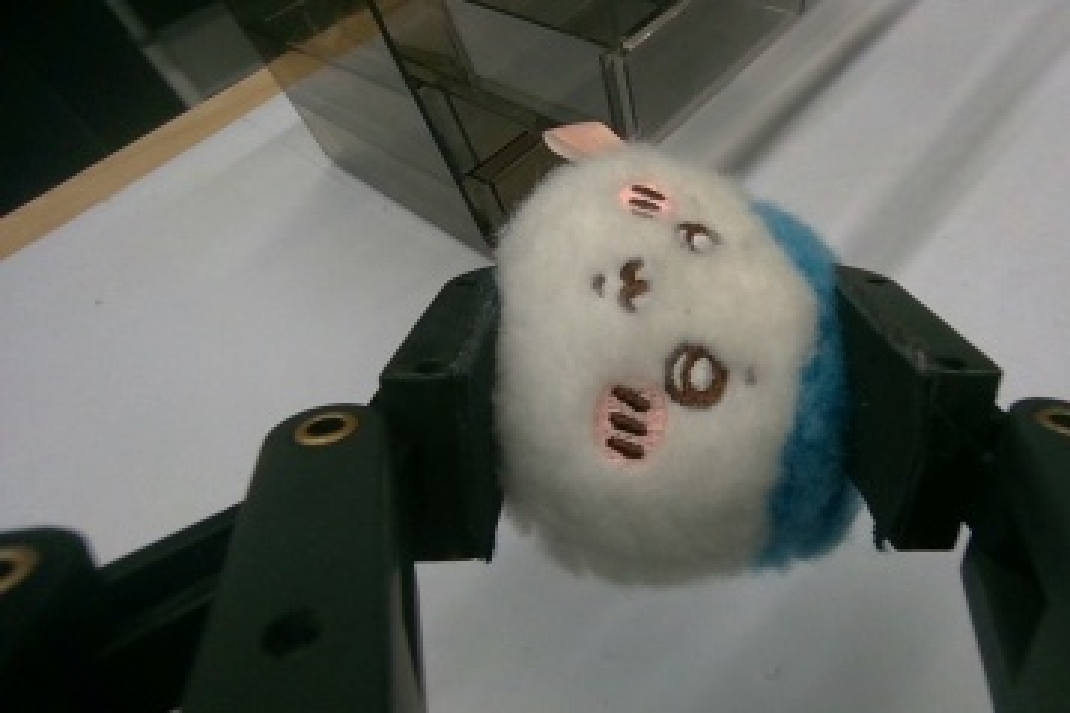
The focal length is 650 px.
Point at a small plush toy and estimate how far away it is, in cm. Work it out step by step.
Location: (672, 377)
Edge pixels: (500, 365), (838, 334)
Size in pixels = √((838 − 500)² + (365 − 334)²) = 339 px
Physical size ≈ 5.0 cm
Depth = focal length × physical size ÷ size in pixels = 650 × 5.0 ÷ 339 = 9.6 cm
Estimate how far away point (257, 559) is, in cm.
5.7
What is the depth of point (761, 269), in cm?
9.4
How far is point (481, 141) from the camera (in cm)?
21.1
